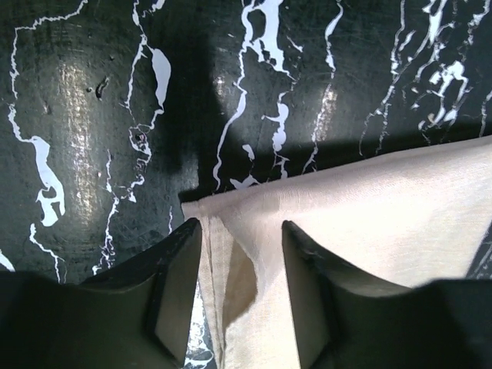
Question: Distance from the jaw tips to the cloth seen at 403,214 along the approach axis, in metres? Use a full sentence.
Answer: Ignoring sideways offset, the cloth seen at 403,214 is ahead of the fingertips along the gripper's axis by 0.048m.

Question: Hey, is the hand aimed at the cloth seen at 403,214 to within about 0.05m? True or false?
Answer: false

